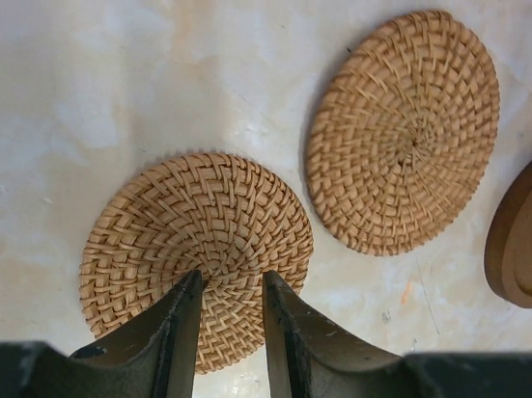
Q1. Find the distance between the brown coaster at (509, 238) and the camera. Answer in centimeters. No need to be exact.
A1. It's 21 centimeters away.

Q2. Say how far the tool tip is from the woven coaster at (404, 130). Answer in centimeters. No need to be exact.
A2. 10 centimeters from the fingertips.

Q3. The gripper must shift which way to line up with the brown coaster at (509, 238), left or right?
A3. The answer is right.

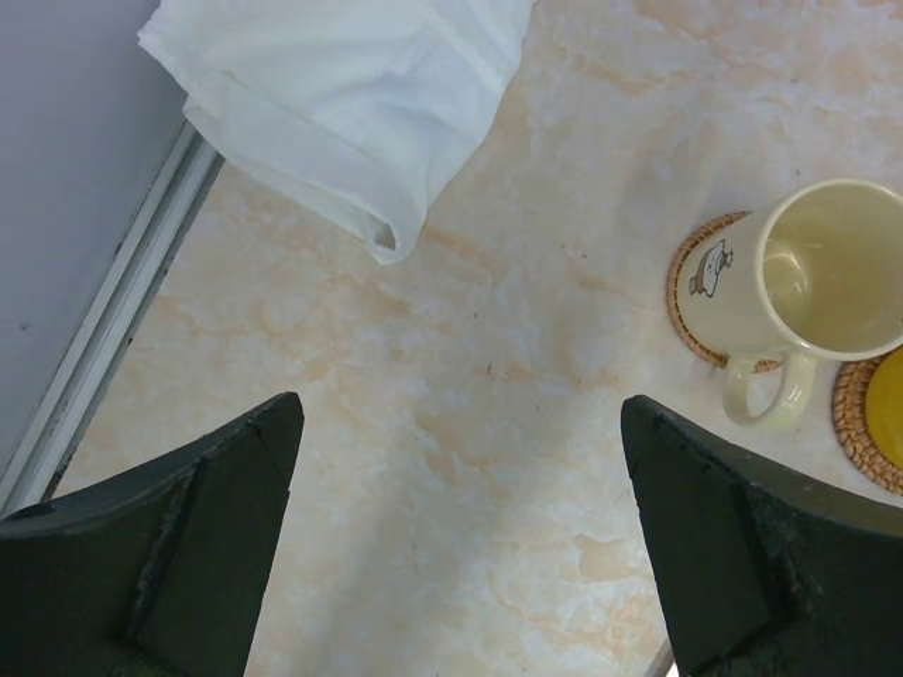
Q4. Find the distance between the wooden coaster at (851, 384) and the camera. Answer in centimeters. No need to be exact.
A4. It's 33 centimeters away.

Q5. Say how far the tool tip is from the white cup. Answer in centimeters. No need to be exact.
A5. 28 centimeters from the fingertips.

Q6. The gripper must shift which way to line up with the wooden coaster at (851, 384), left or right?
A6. The answer is right.

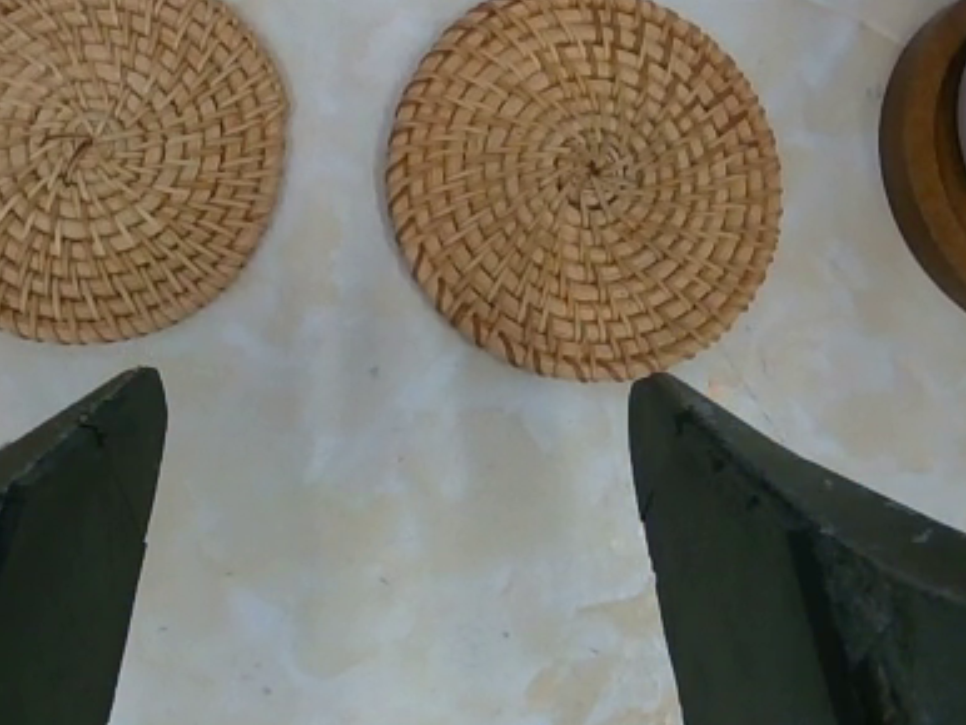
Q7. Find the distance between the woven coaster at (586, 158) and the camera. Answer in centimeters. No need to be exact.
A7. It's 26 centimeters away.

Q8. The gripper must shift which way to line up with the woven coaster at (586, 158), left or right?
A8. The answer is right.

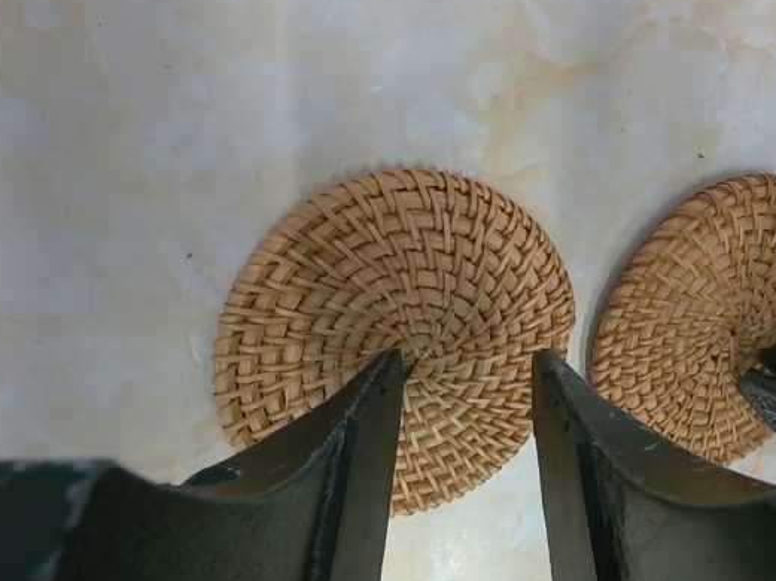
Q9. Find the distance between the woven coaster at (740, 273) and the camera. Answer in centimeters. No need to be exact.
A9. It's 19 centimeters away.

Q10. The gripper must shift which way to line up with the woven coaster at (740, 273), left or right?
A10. The answer is right.

